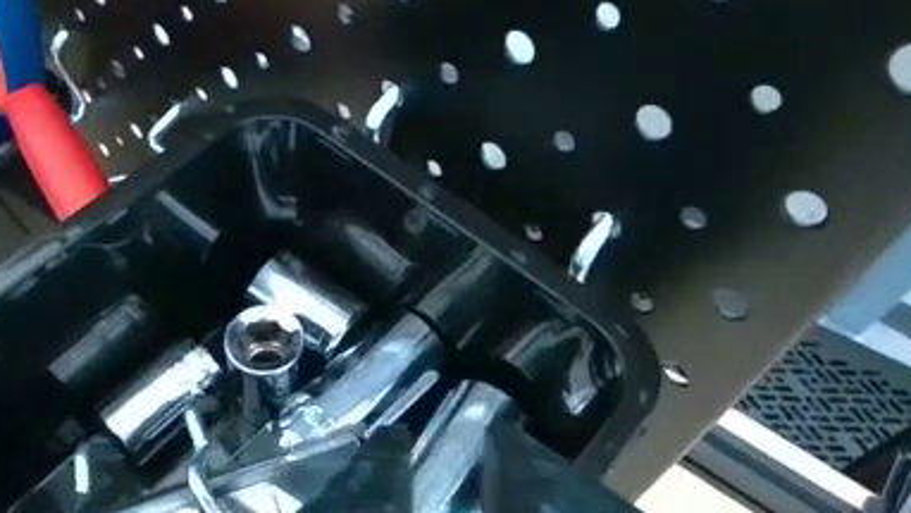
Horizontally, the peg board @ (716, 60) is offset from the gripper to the right.
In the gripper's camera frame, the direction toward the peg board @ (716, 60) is up.
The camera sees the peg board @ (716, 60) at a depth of 11cm.
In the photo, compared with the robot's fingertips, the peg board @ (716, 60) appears higher.
